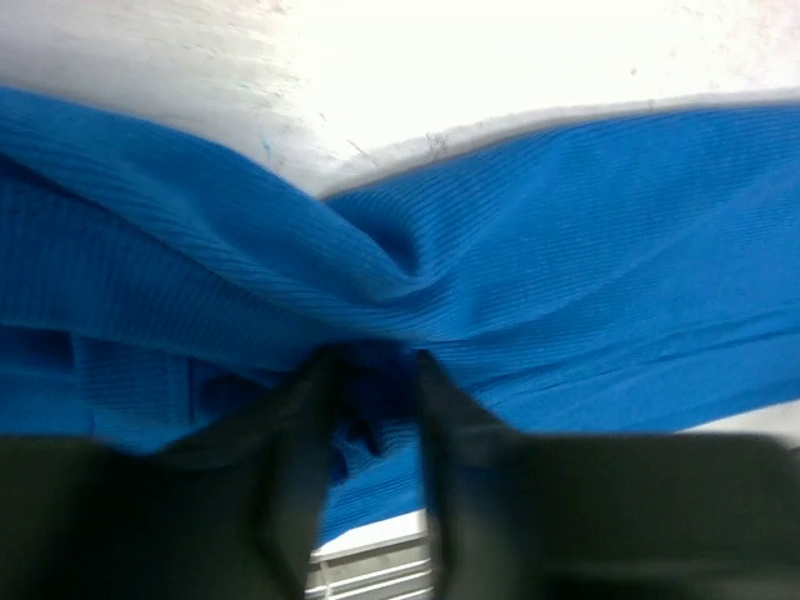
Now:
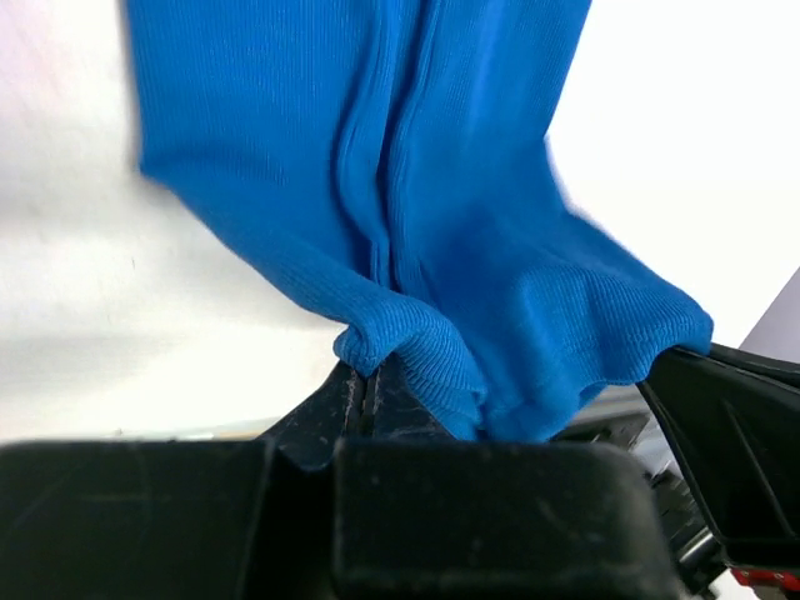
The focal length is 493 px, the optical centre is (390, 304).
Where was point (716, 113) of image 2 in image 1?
out of view
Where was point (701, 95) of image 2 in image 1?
out of view
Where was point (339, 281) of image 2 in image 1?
moved
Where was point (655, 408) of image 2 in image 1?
moved
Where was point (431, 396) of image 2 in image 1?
moved
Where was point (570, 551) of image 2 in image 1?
on the gripper
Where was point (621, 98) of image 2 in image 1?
out of view
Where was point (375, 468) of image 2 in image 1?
on the gripper
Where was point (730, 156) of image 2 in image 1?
out of view
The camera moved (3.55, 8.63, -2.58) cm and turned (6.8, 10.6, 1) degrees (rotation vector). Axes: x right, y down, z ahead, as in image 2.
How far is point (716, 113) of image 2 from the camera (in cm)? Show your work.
Match in image 1: out of view, so can't triangulate
Depth ≈ 31.7 cm
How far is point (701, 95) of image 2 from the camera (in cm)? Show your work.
Match in image 1: out of view, so can't triangulate
Depth ≈ 30.0 cm
